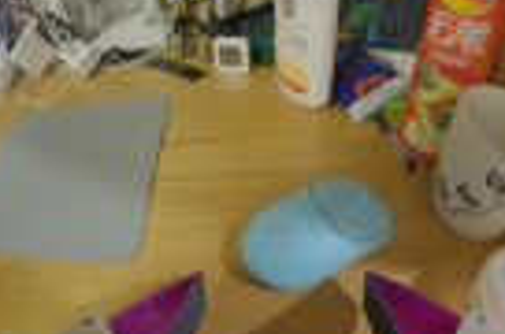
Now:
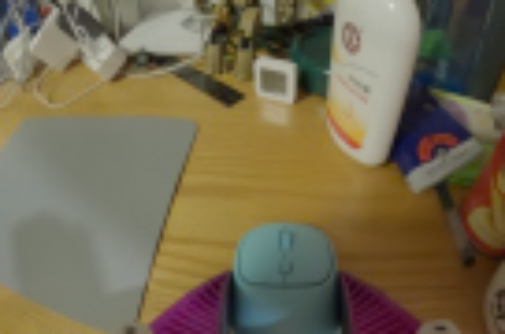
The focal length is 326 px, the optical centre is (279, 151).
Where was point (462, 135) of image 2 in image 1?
[390, 75]
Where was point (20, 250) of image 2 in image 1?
[26, 219]
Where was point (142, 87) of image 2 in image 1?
[117, 78]
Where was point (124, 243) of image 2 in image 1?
[122, 190]
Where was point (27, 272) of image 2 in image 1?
[35, 235]
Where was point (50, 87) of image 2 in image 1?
[31, 91]
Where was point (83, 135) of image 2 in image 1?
[72, 120]
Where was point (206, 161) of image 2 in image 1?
[182, 122]
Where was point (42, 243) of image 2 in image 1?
[47, 208]
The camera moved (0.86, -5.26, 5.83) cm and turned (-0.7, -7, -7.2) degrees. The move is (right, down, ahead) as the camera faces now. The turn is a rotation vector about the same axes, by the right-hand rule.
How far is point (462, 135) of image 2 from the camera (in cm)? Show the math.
Match in image 1: (390, 75)
Lens distortion: too large to triangulate
Depth by eye ≈ 24.8 cm
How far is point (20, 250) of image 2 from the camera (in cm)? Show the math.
Match in image 1: (26, 219)
Lens distortion: too large to triangulate
Depth by eye ≈ 20.0 cm
